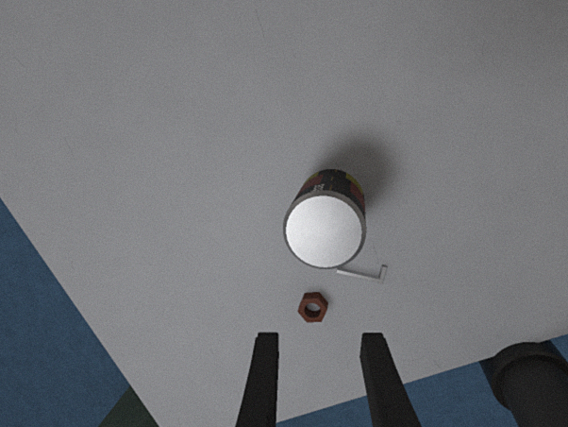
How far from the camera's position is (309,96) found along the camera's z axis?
0.42 meters

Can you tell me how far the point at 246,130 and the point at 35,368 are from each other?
70.02 inches

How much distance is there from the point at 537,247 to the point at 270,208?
0.30 m

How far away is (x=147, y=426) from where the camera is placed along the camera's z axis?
117.4 centimetres

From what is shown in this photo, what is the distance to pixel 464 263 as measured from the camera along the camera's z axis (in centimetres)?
43.7

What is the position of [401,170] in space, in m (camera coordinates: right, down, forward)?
(0.127, -0.046, 0.420)

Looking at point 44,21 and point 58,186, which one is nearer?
point 44,21

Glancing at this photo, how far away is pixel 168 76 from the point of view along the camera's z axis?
437mm

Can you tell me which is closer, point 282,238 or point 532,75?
point 532,75

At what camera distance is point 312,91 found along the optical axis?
41.3cm

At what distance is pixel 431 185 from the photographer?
419 millimetres

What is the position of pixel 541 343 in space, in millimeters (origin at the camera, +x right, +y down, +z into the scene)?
(298, 151, 448)

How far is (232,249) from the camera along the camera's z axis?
48.5 cm

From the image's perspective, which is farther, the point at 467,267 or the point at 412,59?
the point at 467,267

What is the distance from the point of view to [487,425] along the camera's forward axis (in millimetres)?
1366

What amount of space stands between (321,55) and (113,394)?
5.640ft

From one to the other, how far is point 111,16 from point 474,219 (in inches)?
17.84
